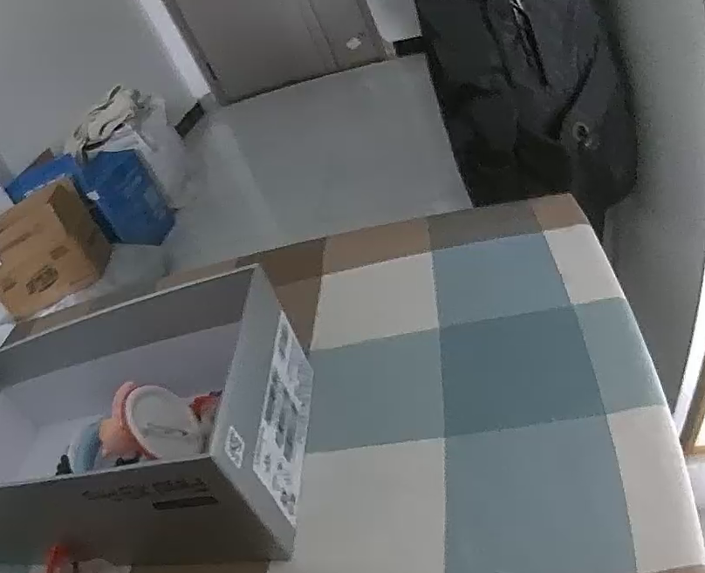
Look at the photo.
* **distant one of point [544, 226], point [20, 359]:** point [544, 226]
* **distant one of point [99, 54], point [636, 535]:** point [99, 54]
* **distant one of point [230, 83], point [130, 263]:** point [230, 83]
* **point [518, 35] distance to camera:** 371 mm
